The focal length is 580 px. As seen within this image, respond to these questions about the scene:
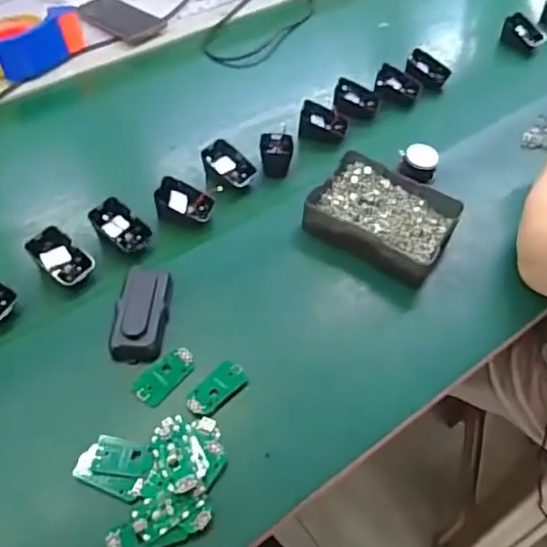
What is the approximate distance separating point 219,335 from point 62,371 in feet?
0.616

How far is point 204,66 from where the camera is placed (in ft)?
3.197

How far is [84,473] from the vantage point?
514 mm

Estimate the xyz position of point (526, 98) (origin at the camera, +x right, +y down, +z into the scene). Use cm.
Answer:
(38.1, -26.2, 87.9)

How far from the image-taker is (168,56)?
0.959m

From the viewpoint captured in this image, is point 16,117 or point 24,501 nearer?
point 24,501

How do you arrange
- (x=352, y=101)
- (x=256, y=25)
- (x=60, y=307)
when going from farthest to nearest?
1. (x=256, y=25)
2. (x=352, y=101)
3. (x=60, y=307)

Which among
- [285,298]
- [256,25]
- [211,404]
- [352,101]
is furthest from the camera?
[256,25]

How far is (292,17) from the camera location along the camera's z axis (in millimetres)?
1036

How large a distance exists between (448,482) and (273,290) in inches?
28.96

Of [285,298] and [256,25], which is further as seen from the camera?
[256,25]

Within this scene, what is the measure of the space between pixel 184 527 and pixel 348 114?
0.588 metres

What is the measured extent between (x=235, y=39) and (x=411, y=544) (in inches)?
40.29

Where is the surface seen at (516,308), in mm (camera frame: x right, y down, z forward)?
(285, 42, 687)

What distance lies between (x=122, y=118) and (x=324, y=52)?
0.392 meters

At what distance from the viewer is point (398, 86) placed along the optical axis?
2.870ft

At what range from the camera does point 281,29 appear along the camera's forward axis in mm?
1017

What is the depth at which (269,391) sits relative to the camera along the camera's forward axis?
71.4cm

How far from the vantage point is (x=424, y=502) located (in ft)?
3.979

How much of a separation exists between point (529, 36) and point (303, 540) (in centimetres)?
100.6

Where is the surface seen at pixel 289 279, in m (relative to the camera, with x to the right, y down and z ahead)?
(0.020, 0.007, 0.711)

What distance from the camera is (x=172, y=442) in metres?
0.522

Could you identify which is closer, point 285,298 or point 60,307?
point 60,307
